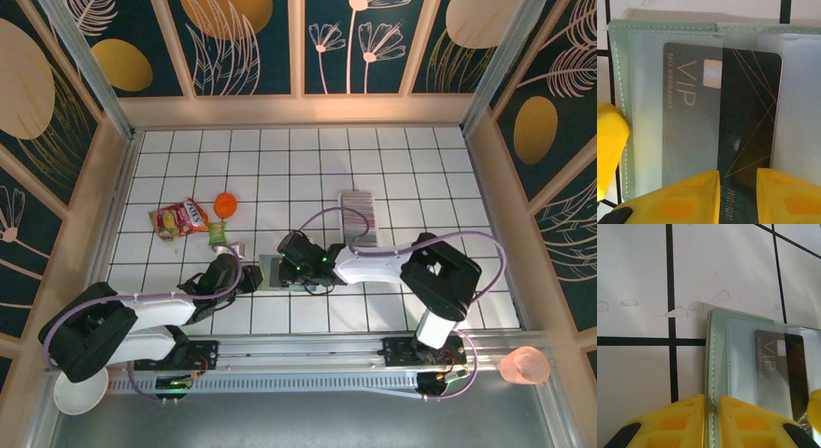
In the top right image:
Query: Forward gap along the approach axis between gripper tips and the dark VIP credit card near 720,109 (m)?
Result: 0.021 metres
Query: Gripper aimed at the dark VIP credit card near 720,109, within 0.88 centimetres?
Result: no
